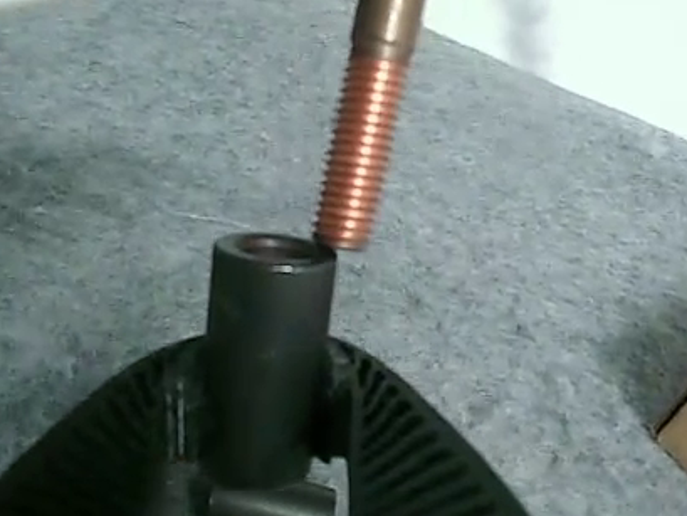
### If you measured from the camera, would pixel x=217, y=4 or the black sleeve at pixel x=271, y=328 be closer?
the black sleeve at pixel x=271, y=328

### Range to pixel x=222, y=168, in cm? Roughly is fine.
32 cm

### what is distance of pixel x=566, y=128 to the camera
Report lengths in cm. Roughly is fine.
41 cm

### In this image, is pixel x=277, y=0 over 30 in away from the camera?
nope

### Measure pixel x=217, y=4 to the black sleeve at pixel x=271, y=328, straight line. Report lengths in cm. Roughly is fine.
37 cm

